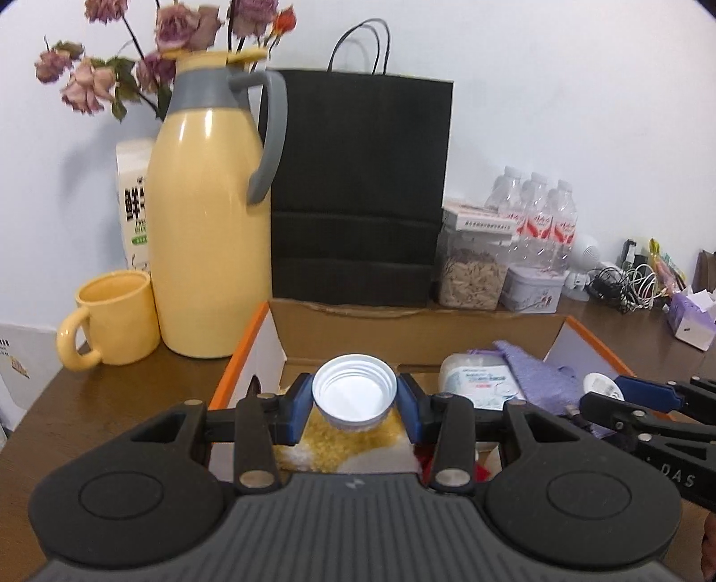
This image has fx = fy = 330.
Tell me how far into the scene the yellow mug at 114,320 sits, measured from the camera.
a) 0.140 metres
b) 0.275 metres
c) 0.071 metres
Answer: b) 0.275 metres
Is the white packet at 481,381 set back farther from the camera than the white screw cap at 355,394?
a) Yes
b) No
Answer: a) Yes
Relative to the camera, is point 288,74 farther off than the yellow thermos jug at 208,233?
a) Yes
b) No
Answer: a) Yes
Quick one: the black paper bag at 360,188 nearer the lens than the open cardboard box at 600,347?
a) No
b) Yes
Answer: a) No
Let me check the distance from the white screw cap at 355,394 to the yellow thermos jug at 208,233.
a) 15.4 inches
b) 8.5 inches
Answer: b) 8.5 inches
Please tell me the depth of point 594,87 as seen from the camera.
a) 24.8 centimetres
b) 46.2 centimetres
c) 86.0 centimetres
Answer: b) 46.2 centimetres
